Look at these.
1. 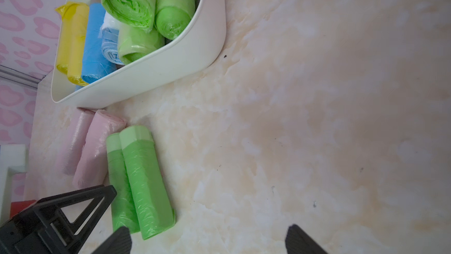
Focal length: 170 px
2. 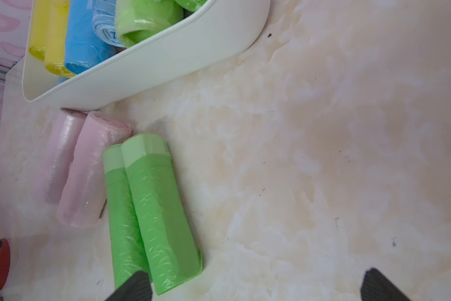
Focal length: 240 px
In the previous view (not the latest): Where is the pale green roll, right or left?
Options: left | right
left
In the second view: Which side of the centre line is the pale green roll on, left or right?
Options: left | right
left
